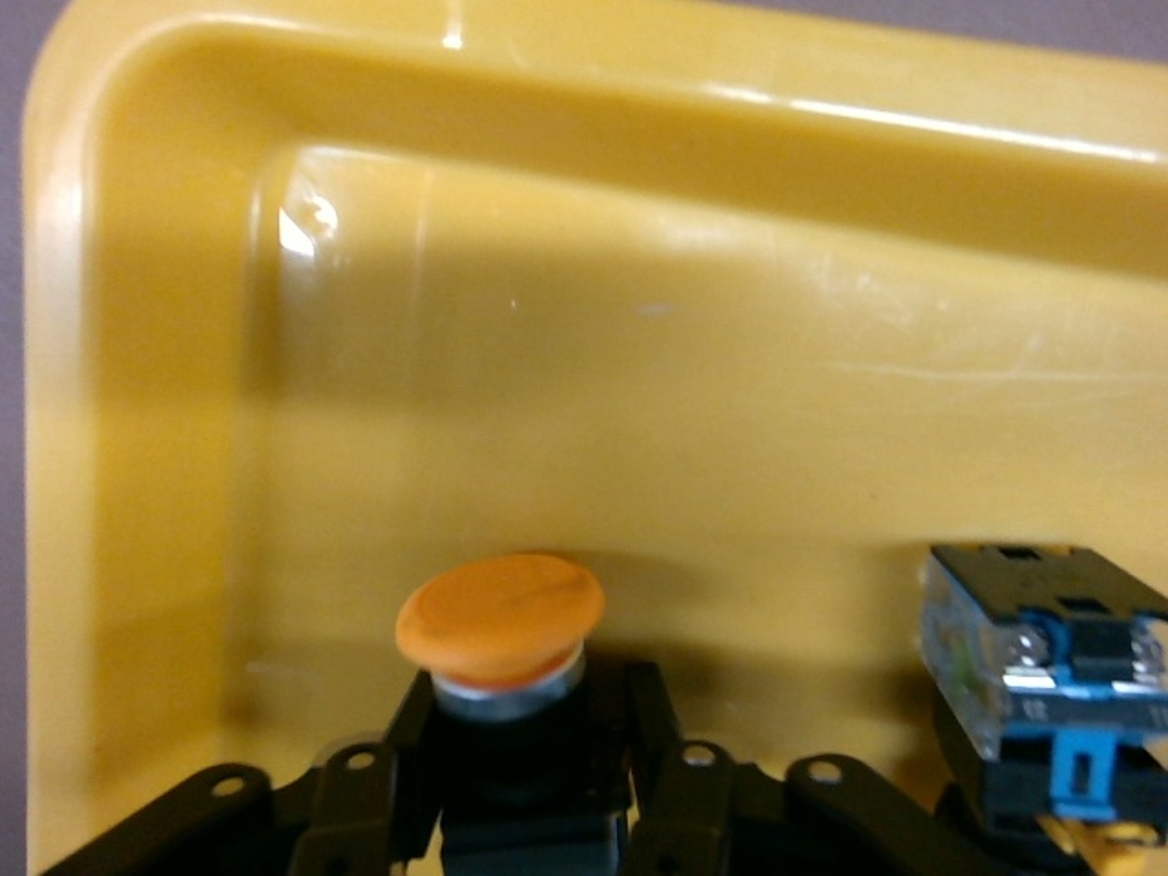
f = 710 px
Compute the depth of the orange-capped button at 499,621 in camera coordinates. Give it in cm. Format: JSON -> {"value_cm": 12.7}
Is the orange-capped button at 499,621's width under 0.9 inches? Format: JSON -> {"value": false}
